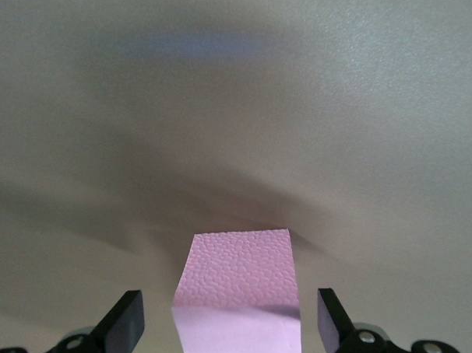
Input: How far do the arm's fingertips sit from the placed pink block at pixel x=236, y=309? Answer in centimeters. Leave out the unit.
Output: 3.4
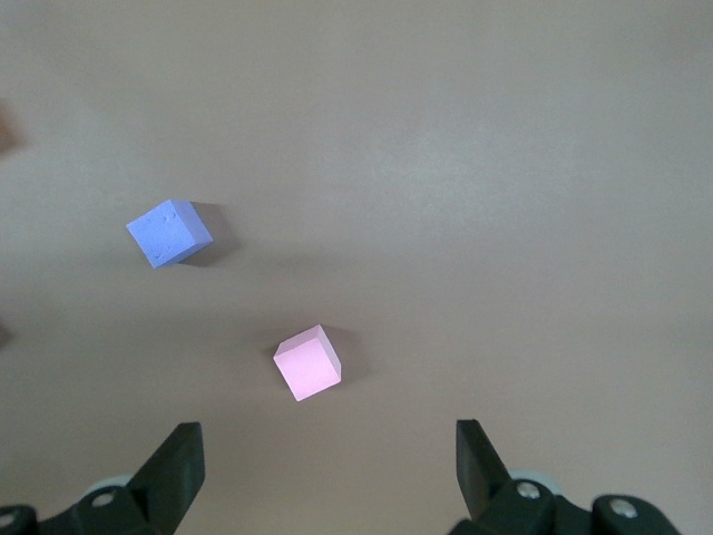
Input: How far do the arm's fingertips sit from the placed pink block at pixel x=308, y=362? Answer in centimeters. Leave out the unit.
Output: 35.4
